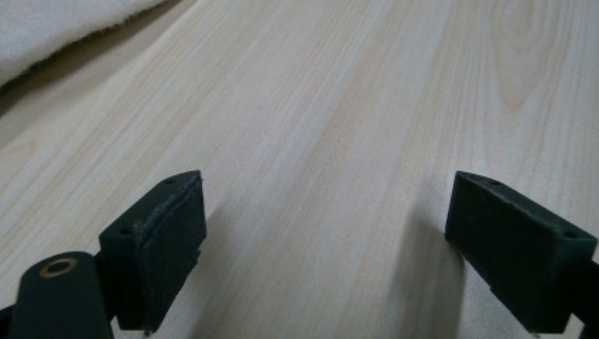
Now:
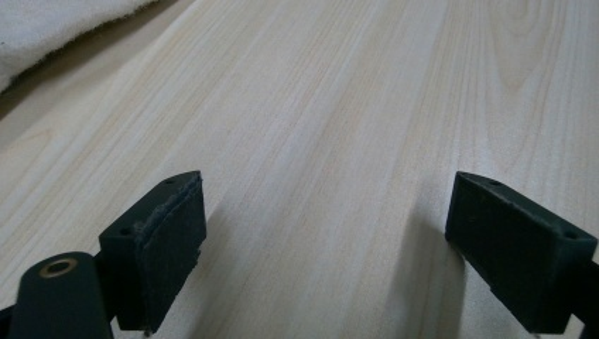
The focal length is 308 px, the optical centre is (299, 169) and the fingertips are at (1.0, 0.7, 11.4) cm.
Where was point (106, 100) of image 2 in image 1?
[92, 113]
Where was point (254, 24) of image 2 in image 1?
[248, 35]
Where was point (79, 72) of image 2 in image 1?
[66, 84]
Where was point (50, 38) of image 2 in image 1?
[34, 49]
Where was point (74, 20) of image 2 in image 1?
[60, 30]
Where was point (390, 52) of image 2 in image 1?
[387, 67]
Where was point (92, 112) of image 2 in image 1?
[77, 125]
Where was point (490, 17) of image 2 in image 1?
[493, 31]
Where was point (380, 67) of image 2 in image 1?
[376, 81]
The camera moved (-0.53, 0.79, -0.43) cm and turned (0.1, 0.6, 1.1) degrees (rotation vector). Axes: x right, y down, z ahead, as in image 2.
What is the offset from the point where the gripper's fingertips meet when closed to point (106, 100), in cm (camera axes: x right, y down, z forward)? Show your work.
Same point in image 1: (92, 113)
Lens distortion: small
Without the rotation = (92, 113) rotated by (-0.1, -0.6, -1.1) degrees = (86, 117)
Shift in x = 86 - 106 = -20 px
Pixels from centre = 86 - 299 = -213 px
Depth = (focal length * move right - pixels from centre * move ahead) / shift = (308 * (-0.53) - (-213) * (-0.43)) / (-20) = (-163.24 - 91.59) / (-20) = -254.83 / (-20) = 12.7 cm
Right of the camera = (x - centre x) * depth / focal length = (106 - 299) * 12.7 / 308 = -8.0 cm
Down from the camera = (y - centre y) * depth / focal length = (100 - 169) * 12.7 / 308 = -2.8 cm
From the fingertips = (right, down, depth) - fingertips = (-8.0, -2.8, 12.7) - (1.0, 0.7, 11.4) = (-9.0, -3.5, 1.3) cm
Is that point where the fingertips would close? no
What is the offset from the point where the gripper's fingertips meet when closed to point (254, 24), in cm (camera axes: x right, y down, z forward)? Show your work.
Same point in image 1: (248, 35)
Lens distortion: small
Without the rotation = (248, 35) rotated by (-0.1, -0.6, -1.1) degrees = (242, 36)
Shift in x = 242 - 254 = -12 px
Pixels from centre = 242 - 299 = -57 px
Depth = (focal length * move right - pixels from centre * move ahead) / shift = (308 * (-0.53) - (-57) * (-0.43)) / (-12) = (-163.24 - 24.51) / (-12) = -187.75 / (-12) = 15.6 cm
Right of the camera = (x - centre x) * depth / focal length = (254 - 299) * 15.6 / 308 = -2.3 cm
Down from the camera = (y - centre y) * depth / focal length = (24 - 169) * 15.6 / 308 = -7.3 cm
From the fingertips = (right, down, depth) - fingertips = (-2.3, -7.3, 15.6) - (1.0, 0.7, 11.4) = (-3.3, -8.0, 4.2) cm
Is that point where the fingertips would close? no
